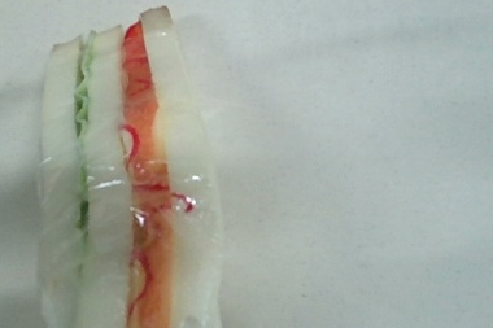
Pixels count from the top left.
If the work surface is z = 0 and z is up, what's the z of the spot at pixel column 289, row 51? 0.0 cm
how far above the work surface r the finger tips 4.4 cm
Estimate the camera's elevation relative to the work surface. 20.3 cm
